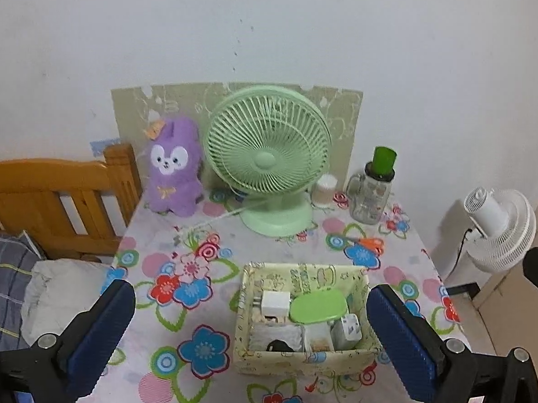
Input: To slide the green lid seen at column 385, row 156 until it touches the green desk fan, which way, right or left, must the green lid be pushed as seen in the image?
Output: left
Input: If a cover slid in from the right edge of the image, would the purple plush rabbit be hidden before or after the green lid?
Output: after
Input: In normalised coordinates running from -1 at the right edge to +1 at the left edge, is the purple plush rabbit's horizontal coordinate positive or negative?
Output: positive
